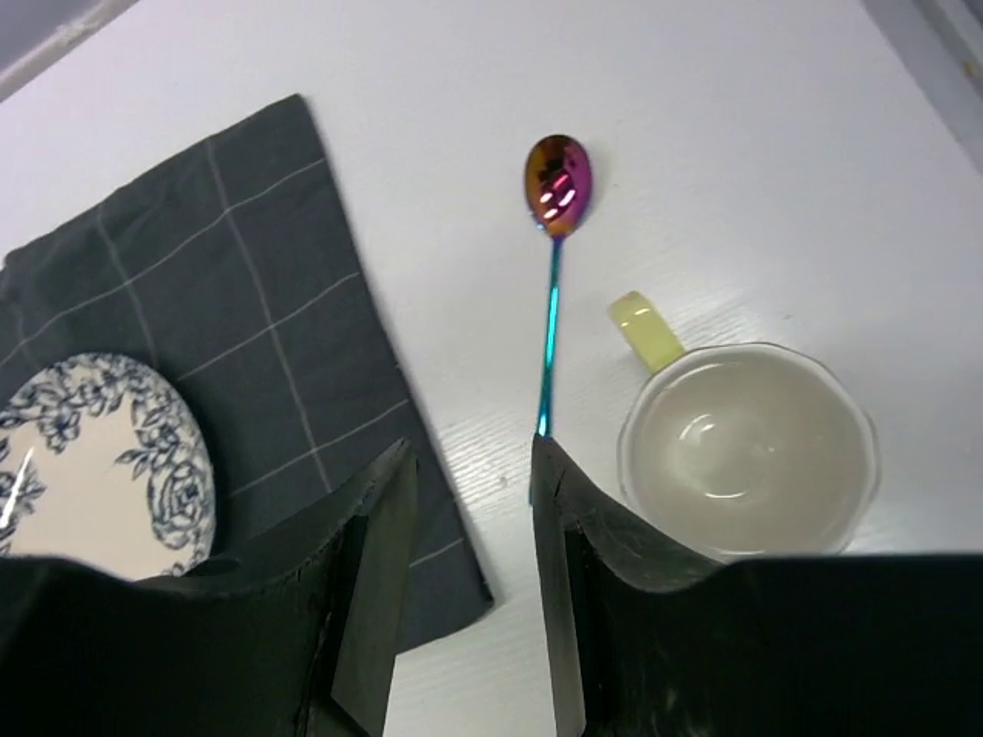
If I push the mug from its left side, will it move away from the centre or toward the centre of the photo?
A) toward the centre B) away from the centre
B

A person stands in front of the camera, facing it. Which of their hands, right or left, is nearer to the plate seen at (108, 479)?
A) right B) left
A

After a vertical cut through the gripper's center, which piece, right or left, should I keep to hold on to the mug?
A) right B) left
A

